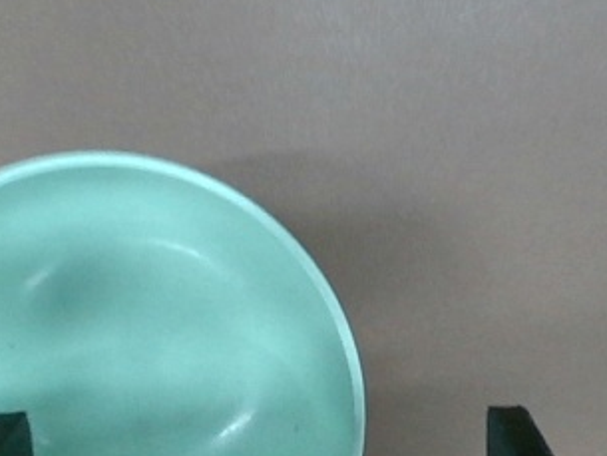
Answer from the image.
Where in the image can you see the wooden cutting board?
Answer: Wooden cutting board not visible.
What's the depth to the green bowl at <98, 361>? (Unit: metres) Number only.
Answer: 0.238
